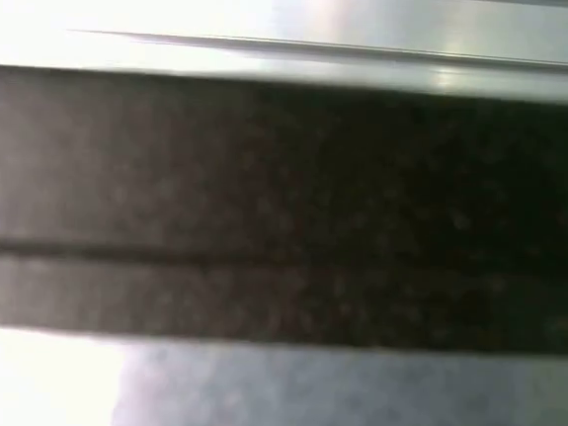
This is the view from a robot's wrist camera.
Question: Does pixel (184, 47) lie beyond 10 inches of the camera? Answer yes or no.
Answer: No.

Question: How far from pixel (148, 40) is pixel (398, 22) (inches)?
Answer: 4.9 inches.

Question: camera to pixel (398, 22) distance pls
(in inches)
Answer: 7.8 inches.

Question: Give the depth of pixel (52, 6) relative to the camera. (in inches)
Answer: 7.7 inches.

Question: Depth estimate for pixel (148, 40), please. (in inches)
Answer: 7.7 inches.

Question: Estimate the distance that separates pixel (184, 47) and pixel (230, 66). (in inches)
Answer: 1.0 inches.

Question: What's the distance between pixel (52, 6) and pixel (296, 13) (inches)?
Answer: 4.8 inches.

